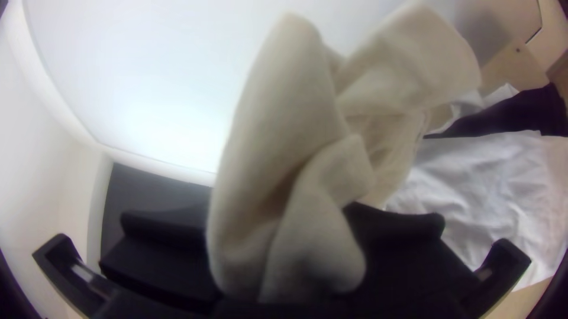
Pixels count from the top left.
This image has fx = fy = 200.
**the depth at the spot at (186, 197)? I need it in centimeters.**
164.9 centimeters

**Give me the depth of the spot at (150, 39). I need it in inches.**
15.7 inches

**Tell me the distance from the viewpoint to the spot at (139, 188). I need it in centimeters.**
144.7 centimeters

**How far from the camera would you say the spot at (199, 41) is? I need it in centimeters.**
41.9 centimeters

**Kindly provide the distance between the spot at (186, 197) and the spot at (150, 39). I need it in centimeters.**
159.2 centimeters

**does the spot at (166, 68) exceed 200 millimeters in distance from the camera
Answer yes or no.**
yes

